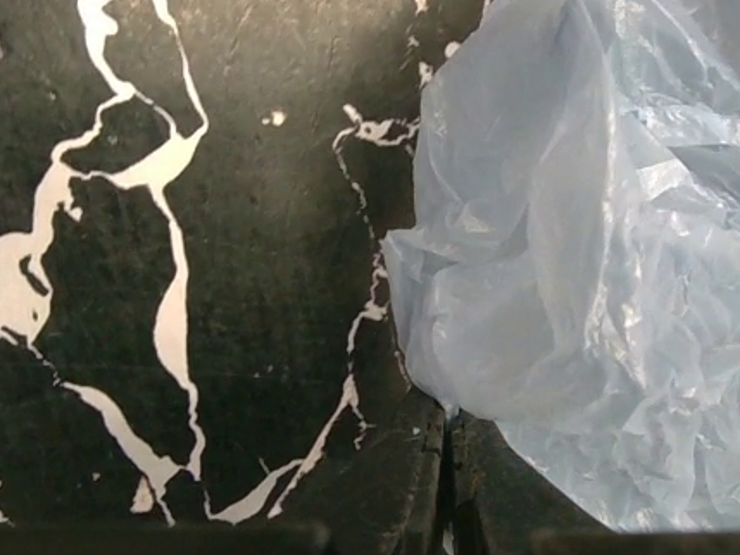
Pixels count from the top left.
Operator: Given 9.8 cm, is the spot at (416, 197) nearer the camera than that?
Robot: no
Operator: How far is the spot at (71, 118) from where the picture was taken? In centimeters, please.
Robot: 14.2 cm
Operator: What's the camera's distance to the spot at (739, 61)? In centimeters, please.
Robot: 15.8 cm
Operator: I want to know how far the spot at (247, 480) is from the camera. In centimeters, please.
Robot: 16.5 cm
